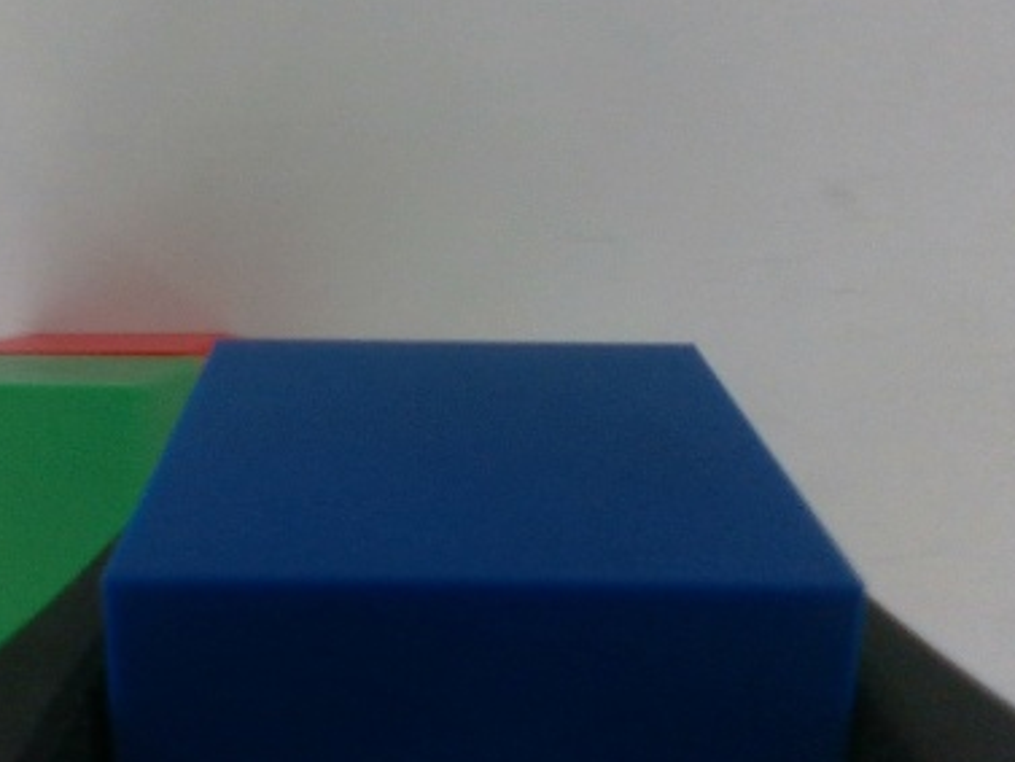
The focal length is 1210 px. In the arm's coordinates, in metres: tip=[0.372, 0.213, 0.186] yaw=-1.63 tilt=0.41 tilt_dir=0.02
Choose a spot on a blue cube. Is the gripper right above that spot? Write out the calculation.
Blue cube: at (480, 564)
Spot straight below the gripper: (445, 625)
Offset right in the picture: about 0.003 m
Offset up in the picture: about 0.010 m
Picture right, in the arm's axes = (cos(yaw), sin(yaw)) = (cos(-1.63), sin(-1.63)) = (-0.059, -0.998)
Picture up, in the arm's axes = (-sin(yaw), cos(yaw)) = (0.998, -0.059)
Move = offset right * picture right + offset up * picture up = 0.003 * (-0.059, -0.998) + 0.010 * (0.998, -0.059) = (0.010, -0.004) m
New position = tip + move = (0.372, 0.213) + (0.010, -0.004) = (0.382, 0.209) m
Length of the move = sqrt(0.010^2 + (-0.004)^2) = 0.011 m
Lined up (within 0.02 m)? 0.011 < 0.02, so yes
